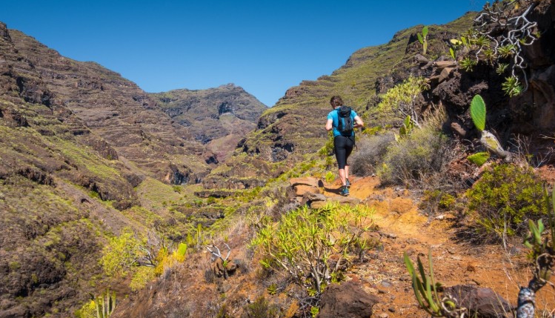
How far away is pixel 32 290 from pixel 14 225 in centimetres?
836

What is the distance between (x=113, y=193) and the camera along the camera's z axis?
67628 millimetres

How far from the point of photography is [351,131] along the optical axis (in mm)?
6448

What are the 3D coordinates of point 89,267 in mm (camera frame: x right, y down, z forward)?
(-23962, 13882, 37873)

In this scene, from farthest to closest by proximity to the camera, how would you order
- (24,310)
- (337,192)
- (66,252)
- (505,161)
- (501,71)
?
(66,252)
(24,310)
(337,192)
(501,71)
(505,161)

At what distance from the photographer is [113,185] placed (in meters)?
71.4

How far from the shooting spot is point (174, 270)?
628 cm

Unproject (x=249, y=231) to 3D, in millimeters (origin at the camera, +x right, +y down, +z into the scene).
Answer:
(-653, 1694, 6911)

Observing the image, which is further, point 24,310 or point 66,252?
point 66,252

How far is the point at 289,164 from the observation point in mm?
66619

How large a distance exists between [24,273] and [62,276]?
3.99 metres

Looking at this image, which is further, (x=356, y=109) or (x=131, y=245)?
(x=356, y=109)

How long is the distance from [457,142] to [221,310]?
17.0ft

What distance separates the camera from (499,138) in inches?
209

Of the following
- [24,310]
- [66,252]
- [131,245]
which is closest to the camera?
[131,245]

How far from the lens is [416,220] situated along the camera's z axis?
4.75 metres

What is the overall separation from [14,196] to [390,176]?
52.0 metres

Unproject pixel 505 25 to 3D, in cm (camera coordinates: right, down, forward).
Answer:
(422, -247, 545)

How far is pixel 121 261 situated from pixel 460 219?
15950mm

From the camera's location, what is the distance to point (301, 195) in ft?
23.2

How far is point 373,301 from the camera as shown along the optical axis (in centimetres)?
261

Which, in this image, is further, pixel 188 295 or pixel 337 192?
pixel 337 192

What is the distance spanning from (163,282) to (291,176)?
481 inches
